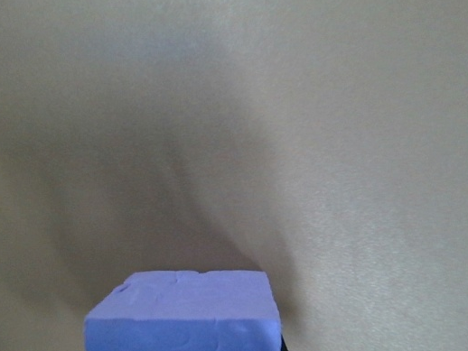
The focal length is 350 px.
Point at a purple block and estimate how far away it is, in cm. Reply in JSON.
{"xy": [182, 345], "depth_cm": 10.2}
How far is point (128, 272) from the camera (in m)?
0.163
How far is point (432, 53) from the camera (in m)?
0.148
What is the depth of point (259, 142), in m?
0.155
